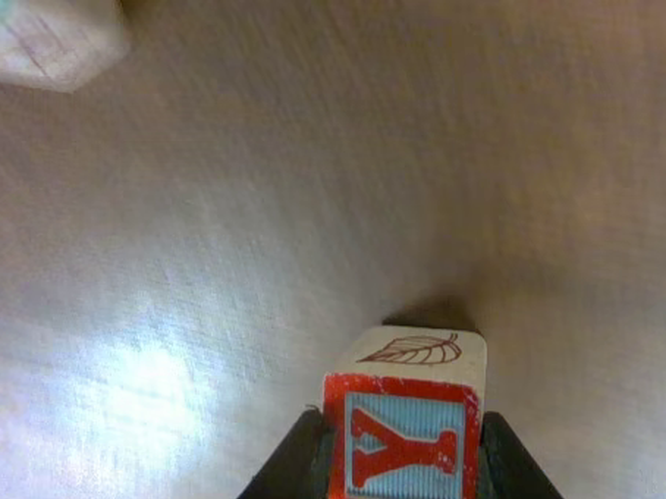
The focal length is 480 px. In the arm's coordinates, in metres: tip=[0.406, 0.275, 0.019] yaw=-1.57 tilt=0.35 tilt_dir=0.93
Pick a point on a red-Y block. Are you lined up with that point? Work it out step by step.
Red-Y block: at (407, 419)
Spot straight below the gripper: (399, 437)
Offset right in the picture: about 0.005 m
Offset up in the picture: about 0.011 m
Picture right, in the arm's axes = (cos(yaw), sin(yaw)) = (cos(-1.57), sin(-1.57)) = (0.001, -1.000)
Picture up, in the arm's axes = (-sin(yaw), cos(yaw)) = (1.000, 0.001)
Move = offset right * picture right + offset up * picture up = 0.005 * (0.001, -1.000) + 0.011 * (1.000, 0.001) = (0.011, -0.005) m
Target = tip + move = (0.406, 0.275) + (0.011, -0.005) = (0.417, 0.270) m
Length of the move = sqrt(0.011^2 + (-0.005)^2) = 0.012 m
Lined up (within 0.02 m)? 0.012 < 0.02, so yes
